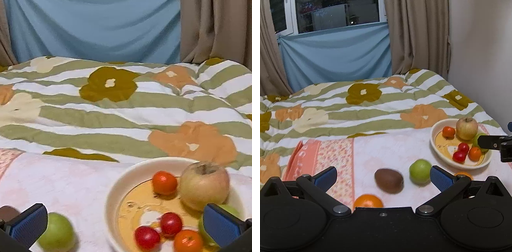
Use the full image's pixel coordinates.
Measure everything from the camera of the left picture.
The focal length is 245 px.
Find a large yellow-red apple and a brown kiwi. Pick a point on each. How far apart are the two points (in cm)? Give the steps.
Large yellow-red apple: at (205, 186), depth ≈ 29.6 cm
Brown kiwi: at (6, 212), depth ≈ 30.5 cm
Difference across the image ≈ 27.1 cm
Depth difference = 30.5 − 29.6 = 0.9 cm
Distance = √(difference across the image² + depth difference²) = √(27.1² + 0.9²) = 27.1 cm
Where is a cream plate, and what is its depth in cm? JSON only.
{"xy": [116, 235], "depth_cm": 29.6}
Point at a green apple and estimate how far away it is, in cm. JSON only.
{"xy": [56, 233], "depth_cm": 27.0}
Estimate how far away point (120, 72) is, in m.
1.03
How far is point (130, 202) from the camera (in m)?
0.35
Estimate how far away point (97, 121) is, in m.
0.85
